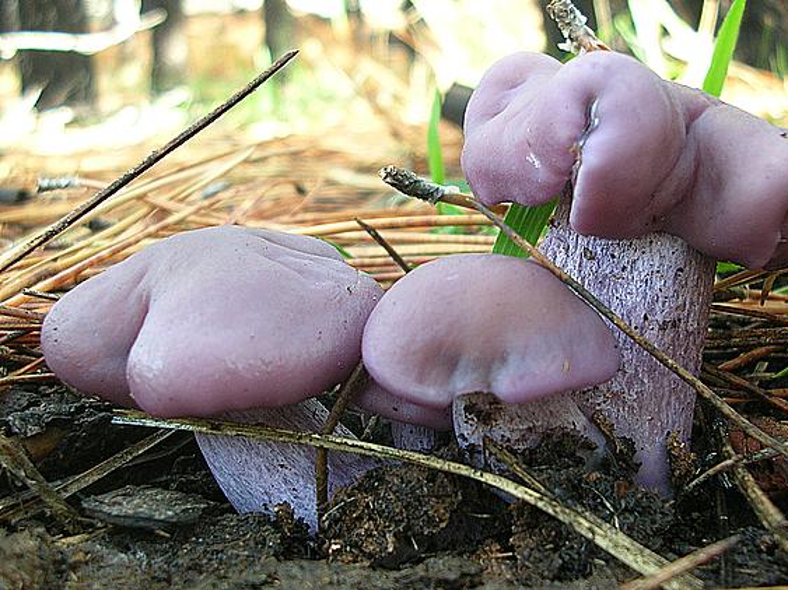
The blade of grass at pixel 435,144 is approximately 0.5 cm in width.
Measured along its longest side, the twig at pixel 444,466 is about 11.5 cm.
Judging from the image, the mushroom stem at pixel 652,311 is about 6.8 cm long.
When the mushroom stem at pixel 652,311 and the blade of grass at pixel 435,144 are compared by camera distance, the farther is the blade of grass.
